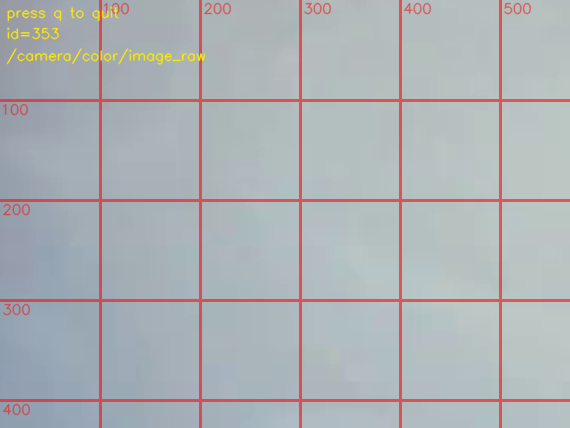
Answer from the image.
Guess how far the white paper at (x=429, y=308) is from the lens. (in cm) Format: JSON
{"value_cm": 23.5}
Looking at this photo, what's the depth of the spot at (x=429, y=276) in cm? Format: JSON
{"value_cm": 23.5}
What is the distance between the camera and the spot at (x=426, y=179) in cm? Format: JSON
{"value_cm": 23.3}
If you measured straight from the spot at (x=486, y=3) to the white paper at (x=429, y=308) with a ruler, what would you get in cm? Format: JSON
{"value_cm": 7.6}
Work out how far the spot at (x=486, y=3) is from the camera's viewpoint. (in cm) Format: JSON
{"value_cm": 23.1}
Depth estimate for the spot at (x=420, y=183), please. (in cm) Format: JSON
{"value_cm": 23.3}
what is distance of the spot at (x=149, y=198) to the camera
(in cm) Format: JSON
{"value_cm": 22.7}
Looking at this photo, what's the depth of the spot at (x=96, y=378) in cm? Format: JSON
{"value_cm": 23.0}
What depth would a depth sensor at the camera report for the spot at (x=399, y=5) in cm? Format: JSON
{"value_cm": 22.9}
